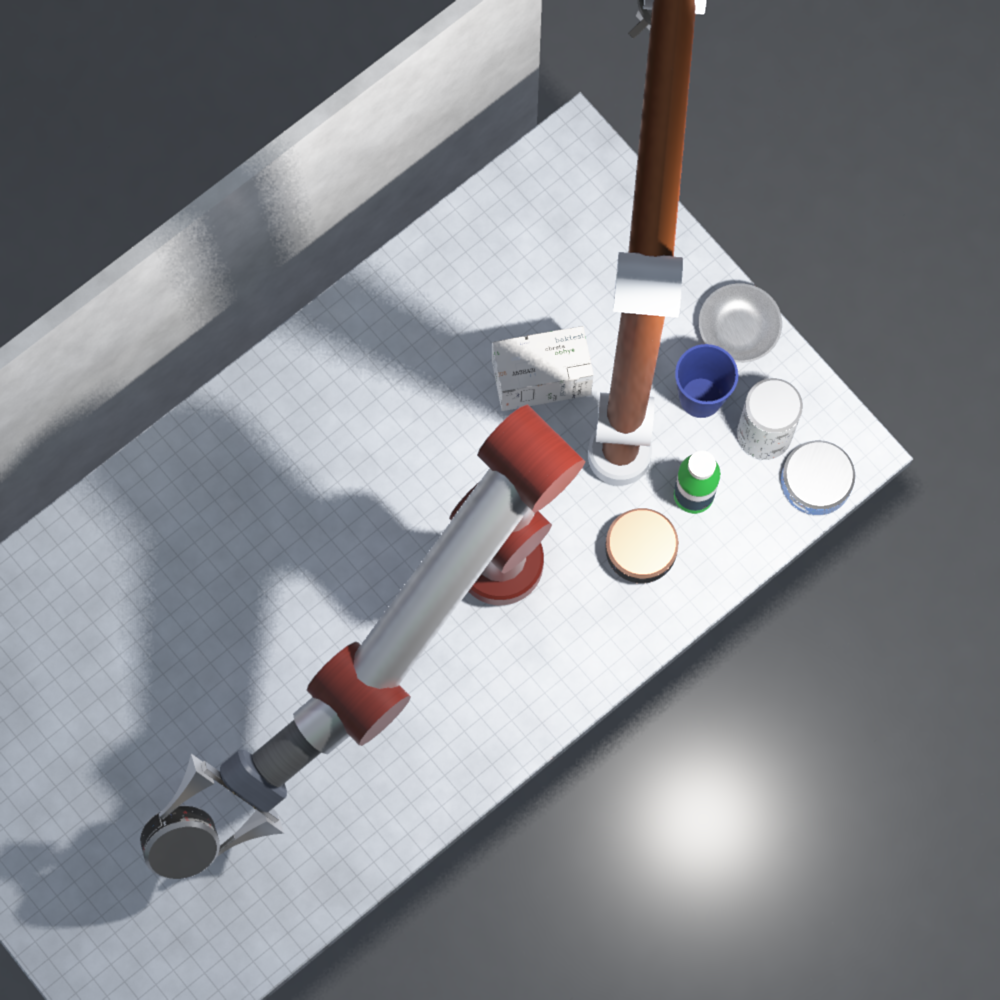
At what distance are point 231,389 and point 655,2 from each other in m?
0.792

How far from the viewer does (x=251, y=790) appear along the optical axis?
3.006 meters

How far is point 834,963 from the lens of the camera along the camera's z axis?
12.238 ft

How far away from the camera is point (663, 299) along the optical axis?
259.6 cm

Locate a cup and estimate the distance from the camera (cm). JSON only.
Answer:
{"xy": [705, 379], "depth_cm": 327.7}

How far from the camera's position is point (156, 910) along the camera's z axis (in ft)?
10.219

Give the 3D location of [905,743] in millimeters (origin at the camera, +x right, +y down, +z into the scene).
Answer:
(565, 339, 3809)

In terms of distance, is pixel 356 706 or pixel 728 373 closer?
pixel 356 706

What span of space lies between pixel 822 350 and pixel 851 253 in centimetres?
15.6

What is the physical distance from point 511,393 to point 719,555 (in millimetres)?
311

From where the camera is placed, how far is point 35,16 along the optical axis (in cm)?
409.3

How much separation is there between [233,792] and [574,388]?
0.636m

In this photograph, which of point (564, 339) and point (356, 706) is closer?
point (356, 706)

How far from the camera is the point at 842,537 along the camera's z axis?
388.6 cm

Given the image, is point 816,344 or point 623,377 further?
point 816,344

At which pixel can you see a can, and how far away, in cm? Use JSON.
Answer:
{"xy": [769, 418], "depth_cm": 314.1}

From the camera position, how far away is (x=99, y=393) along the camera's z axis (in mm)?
3331

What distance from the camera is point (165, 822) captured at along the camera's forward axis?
9.898 feet

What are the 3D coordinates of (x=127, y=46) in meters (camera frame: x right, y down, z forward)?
(-0.556, -0.677, 4.081)
